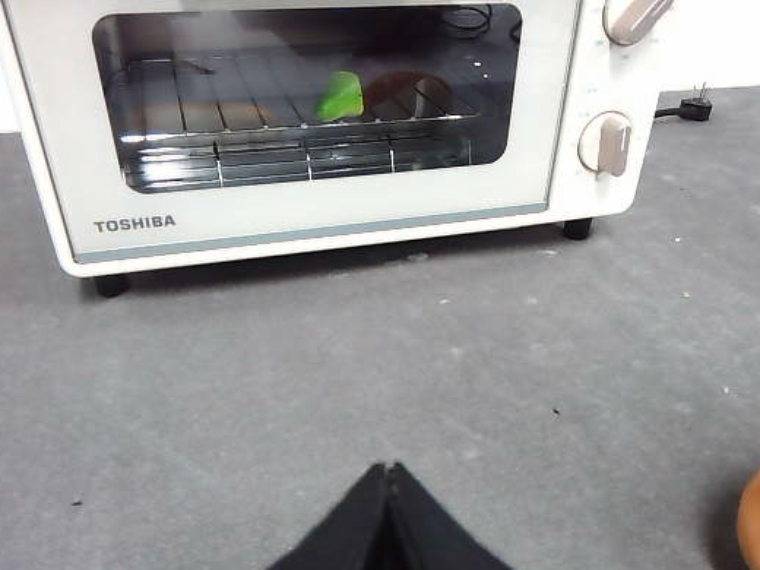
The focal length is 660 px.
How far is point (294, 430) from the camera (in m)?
0.312
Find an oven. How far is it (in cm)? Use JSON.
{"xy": [47, 161], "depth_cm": 33.4}
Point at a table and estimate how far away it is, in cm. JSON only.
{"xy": [274, 395], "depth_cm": 33.3}
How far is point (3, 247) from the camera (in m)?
0.457
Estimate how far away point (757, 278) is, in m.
0.440
